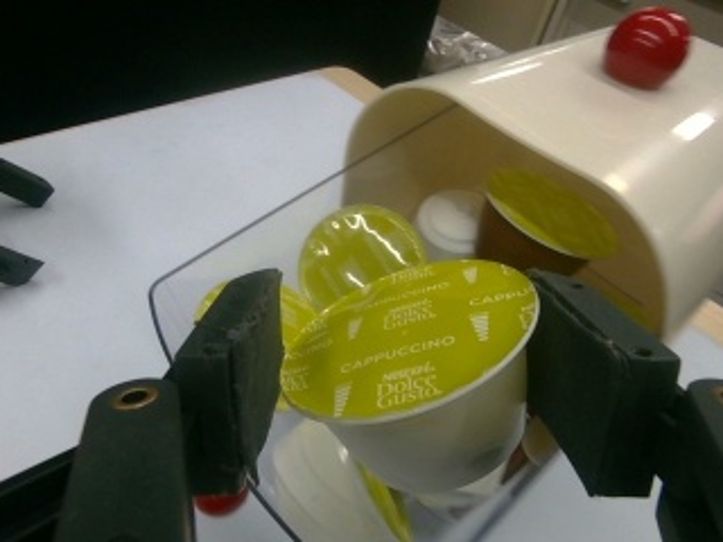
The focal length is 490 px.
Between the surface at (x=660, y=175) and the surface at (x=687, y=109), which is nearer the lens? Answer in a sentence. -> The surface at (x=660, y=175) is nearer the lens.
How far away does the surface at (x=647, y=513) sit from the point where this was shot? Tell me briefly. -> Depth: 11.3 inches.
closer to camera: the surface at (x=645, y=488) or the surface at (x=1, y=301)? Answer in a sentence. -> The surface at (x=645, y=488) is the nearer one.
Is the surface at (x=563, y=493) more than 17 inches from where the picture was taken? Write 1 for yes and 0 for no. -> 0
